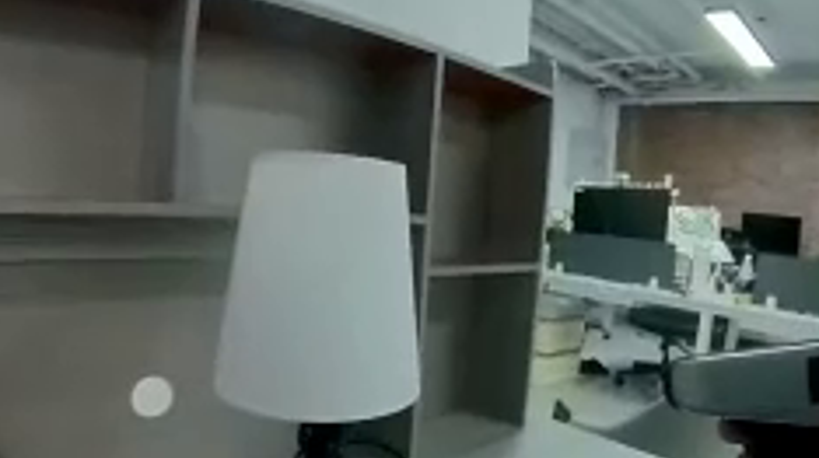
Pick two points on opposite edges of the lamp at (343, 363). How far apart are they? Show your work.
Real span ≈ 14.2 cm
Edges: (218, 363), (418, 363)
Span in pixels = 418 − 218 = 200 px
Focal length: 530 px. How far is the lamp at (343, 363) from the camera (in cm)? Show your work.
Distance = focal length × real span / span in pixels = 530 × 14.2 / 200 = 37.6 cm
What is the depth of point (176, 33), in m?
0.443
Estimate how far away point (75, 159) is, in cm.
49.3
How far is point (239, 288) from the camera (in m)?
0.350
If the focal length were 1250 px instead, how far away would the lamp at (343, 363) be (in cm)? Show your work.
Distance = focal length × real span / span in pixels = 1250 × 14.2 / 200 = 88.8 cm
